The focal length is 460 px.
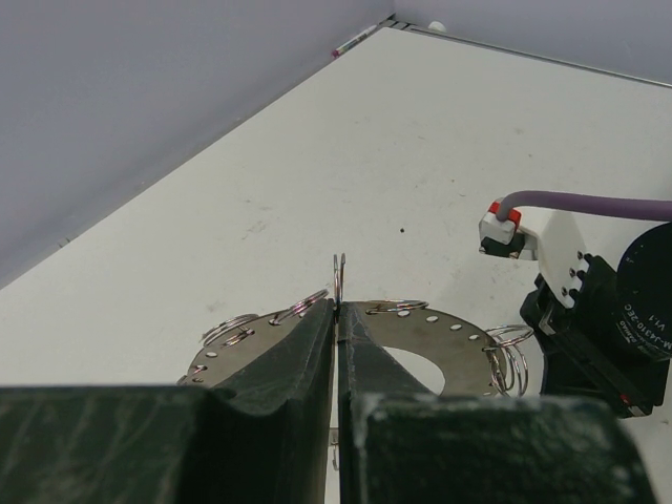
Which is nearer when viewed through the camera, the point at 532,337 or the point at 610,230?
the point at 532,337

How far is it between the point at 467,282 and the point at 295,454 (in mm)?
423

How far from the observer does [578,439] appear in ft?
0.099

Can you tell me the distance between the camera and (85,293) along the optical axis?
0.557 metres

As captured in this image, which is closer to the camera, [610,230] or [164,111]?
[610,230]

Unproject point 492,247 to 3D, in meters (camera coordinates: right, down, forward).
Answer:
(0.100, -0.003, 0.287)

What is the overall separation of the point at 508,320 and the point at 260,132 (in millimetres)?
482

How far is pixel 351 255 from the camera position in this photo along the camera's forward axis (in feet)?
1.701

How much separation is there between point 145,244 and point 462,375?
20.15 inches

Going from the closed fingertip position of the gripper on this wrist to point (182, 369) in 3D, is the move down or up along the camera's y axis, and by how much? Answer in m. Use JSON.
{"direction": "down", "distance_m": 0.099}

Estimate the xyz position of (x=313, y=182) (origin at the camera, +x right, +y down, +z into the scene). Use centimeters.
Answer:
(-3.0, -9.4, 61.7)

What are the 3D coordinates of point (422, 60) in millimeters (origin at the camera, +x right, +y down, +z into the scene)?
(150, -331, 782)

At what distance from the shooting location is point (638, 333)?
0.627 ft

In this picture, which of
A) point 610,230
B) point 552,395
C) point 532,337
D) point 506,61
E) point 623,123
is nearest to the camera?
point 552,395

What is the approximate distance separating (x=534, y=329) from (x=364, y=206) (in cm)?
30.2

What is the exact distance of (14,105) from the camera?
55.4 centimetres

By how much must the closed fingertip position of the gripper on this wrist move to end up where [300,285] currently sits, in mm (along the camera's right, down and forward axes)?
(-39, 18, 355)

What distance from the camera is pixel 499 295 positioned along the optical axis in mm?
446

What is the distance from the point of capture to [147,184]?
69.5cm

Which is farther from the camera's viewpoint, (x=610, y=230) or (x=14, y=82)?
(x=14, y=82)

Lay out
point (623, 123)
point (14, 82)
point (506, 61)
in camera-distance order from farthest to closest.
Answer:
point (506, 61)
point (623, 123)
point (14, 82)

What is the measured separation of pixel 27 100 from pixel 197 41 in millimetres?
246

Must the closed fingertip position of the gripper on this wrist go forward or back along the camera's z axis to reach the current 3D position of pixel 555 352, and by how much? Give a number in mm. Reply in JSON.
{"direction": "forward", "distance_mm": 157}

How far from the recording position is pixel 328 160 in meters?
0.644

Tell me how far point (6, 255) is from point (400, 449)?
29.32 inches

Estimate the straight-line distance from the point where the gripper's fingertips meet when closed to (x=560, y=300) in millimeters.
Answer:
191

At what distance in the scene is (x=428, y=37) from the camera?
0.837m
